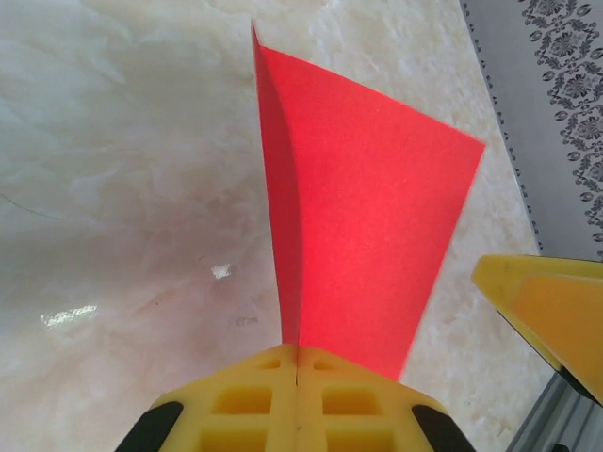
What's the camera's distance to the spot at pixel x=299, y=34 in mm? Just the number. -> 278
What depth would a depth sensor at the camera report for the spot at pixel x=486, y=424 in mm? Just the number. -> 332
What's the camera depth reading for the spot at pixel x=75, y=273 in mm? Just the number. -> 161
Where along the depth axis is the spot at pixel x=495, y=424, counting from the camera in mm? Just the number. -> 340
How far back from the lens is the spot at pixel x=489, y=216 in mm? Just the number. -> 410
